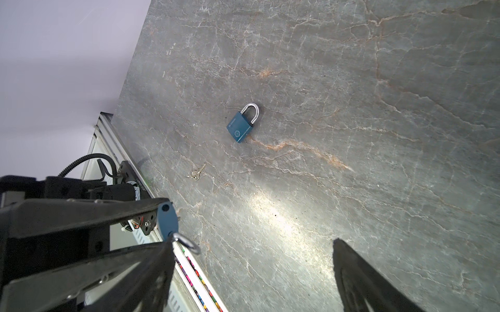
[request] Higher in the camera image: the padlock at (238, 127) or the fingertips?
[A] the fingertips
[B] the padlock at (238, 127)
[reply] B
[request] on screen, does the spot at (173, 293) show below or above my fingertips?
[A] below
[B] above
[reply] A
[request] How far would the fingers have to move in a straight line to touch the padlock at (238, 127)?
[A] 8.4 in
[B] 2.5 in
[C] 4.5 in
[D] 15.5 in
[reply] A
